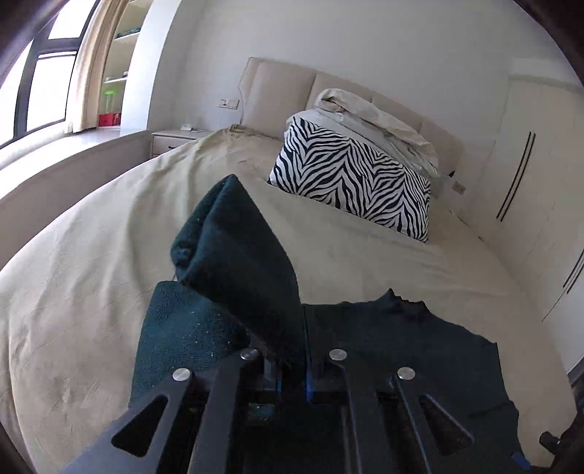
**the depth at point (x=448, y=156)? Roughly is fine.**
156 centimeters

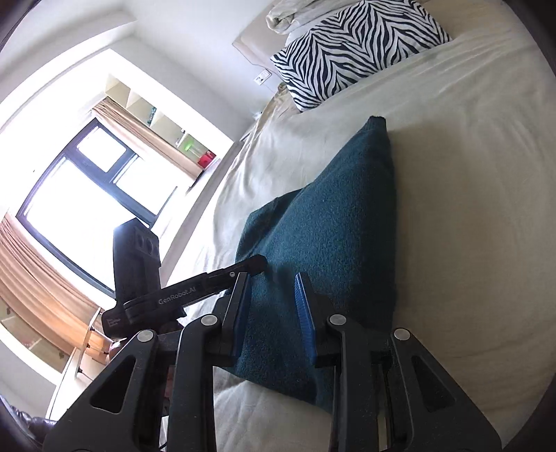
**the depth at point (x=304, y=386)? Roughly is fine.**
13 centimeters

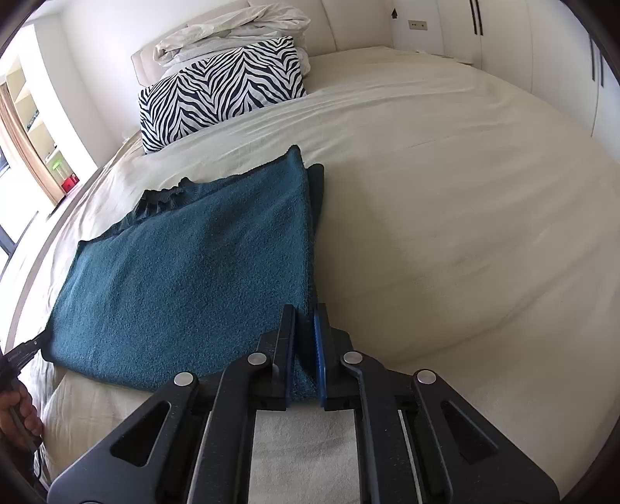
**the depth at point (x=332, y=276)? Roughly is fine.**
18 centimeters

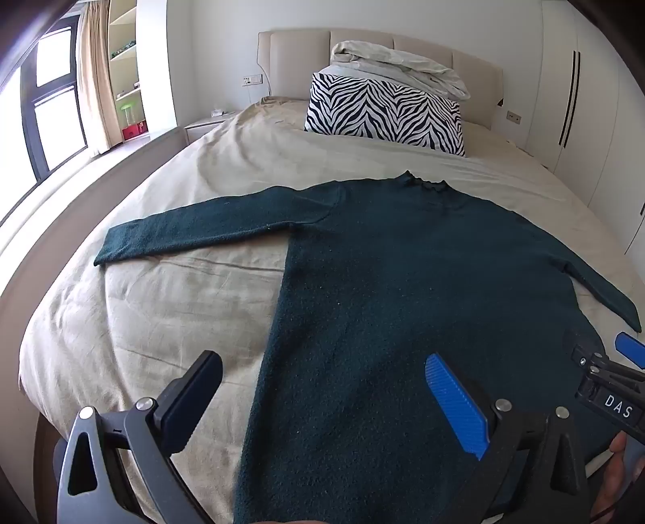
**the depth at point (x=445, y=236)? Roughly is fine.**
34 centimeters

